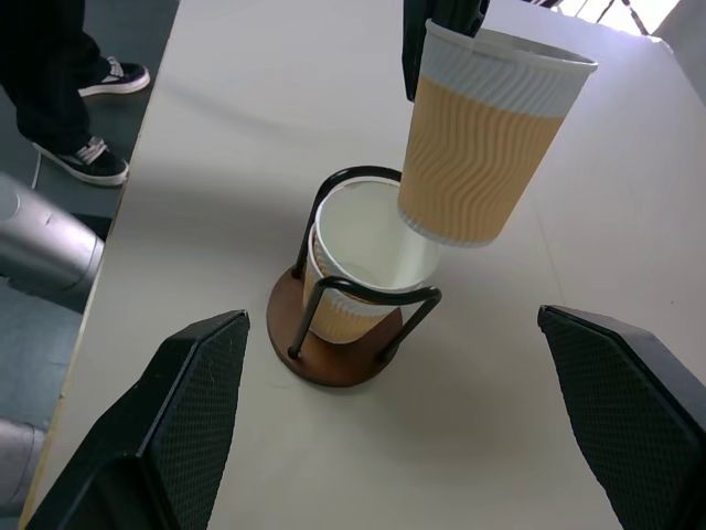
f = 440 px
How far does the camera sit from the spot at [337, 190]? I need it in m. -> 0.249 metres
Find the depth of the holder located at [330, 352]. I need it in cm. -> 30.7 centimetres
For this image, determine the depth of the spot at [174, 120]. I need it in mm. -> 383 millimetres
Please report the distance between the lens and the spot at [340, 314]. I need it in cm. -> 25.6 centimetres
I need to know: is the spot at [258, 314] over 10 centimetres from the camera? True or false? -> true
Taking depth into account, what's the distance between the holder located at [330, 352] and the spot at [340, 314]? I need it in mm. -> 61 millimetres
